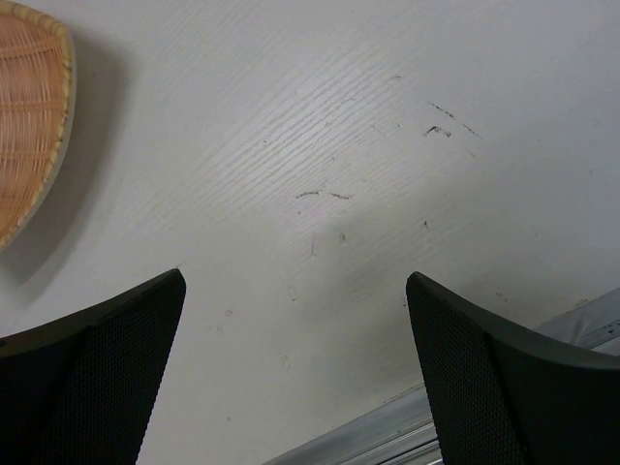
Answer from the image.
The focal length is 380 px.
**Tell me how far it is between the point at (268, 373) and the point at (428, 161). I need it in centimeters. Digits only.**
17.6

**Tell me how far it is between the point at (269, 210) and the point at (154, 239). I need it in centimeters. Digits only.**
9.5

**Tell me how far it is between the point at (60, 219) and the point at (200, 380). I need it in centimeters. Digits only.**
17.2

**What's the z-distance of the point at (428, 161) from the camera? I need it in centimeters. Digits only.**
22.0

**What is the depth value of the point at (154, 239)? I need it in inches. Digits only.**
11.0

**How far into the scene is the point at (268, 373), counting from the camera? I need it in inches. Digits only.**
10.4

